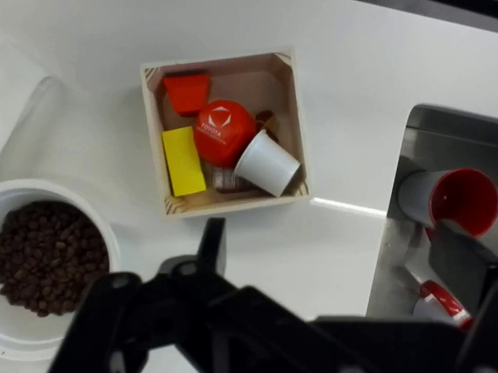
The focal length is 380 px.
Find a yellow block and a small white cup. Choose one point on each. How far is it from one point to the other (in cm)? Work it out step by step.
Yellow block: pixel (186, 175), depth ≈ 35.2 cm
Small white cup: pixel (267, 165), depth ≈ 32.9 cm
Gap in the image plane ≈ 7.4 cm
Depth gap = 35.2 - 32.9 = 2.3 cm
Straight-line distance = √(gap in the image plane² + depth gap²) = √(7.4² + 2.3²) = 7.7 cm
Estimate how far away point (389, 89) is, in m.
0.387
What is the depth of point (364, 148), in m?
0.390
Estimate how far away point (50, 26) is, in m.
0.369
